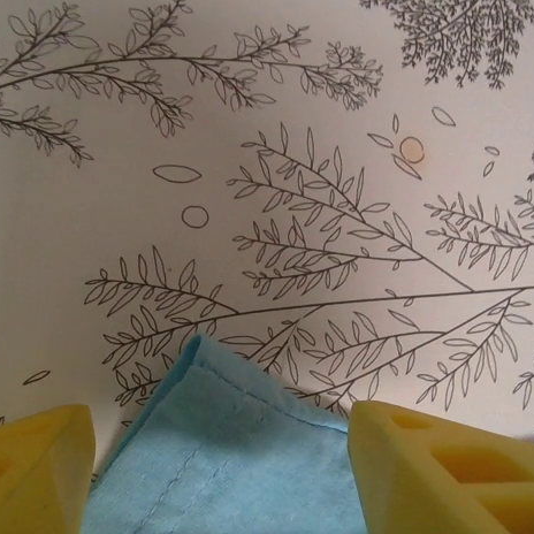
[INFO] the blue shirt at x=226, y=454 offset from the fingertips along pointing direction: 0.6 centimeters.
